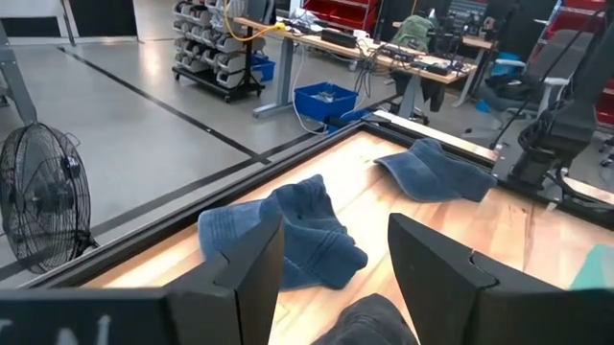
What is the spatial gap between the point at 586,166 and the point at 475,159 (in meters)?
3.311

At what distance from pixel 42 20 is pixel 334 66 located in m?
3.811

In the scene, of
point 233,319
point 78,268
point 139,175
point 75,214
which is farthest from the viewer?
point 139,175

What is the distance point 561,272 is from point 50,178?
1.456 m

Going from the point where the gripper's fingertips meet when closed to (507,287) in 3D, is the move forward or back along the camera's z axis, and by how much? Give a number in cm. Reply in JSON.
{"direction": "back", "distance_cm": 5.2}

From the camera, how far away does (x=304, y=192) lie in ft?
1.480

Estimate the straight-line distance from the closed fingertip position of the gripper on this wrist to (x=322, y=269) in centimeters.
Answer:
26.8

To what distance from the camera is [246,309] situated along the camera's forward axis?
0.064 m

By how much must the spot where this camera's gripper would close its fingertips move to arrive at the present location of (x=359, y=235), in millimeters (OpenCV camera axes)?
(62, 68, 342)

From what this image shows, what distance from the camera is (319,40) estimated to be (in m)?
2.297

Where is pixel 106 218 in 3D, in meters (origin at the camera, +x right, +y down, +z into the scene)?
(-1.049, 0.225, 1.596)

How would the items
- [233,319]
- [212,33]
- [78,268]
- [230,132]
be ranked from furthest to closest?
[212,33], [230,132], [78,268], [233,319]

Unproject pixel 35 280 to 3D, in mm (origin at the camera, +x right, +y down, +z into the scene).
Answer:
(-271, 104, 304)

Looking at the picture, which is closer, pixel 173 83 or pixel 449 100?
pixel 173 83

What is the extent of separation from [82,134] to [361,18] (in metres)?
4.056

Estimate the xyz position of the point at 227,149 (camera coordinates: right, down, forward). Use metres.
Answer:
(-0.631, -0.206, 2.401)

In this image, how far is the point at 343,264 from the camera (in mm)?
355

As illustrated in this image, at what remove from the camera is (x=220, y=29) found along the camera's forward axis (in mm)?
2868

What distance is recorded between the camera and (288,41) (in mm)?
2944

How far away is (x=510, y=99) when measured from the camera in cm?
286.6

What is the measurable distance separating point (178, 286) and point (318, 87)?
11.156ft

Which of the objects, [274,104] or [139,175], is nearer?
[139,175]

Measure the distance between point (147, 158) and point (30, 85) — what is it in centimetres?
176.0

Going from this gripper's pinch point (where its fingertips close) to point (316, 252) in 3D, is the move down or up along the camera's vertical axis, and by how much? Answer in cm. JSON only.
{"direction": "down", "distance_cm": 7.0}

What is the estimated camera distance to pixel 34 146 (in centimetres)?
111.3

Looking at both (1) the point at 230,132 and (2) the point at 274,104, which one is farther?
(2) the point at 274,104

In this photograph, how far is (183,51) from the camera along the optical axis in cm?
333.6
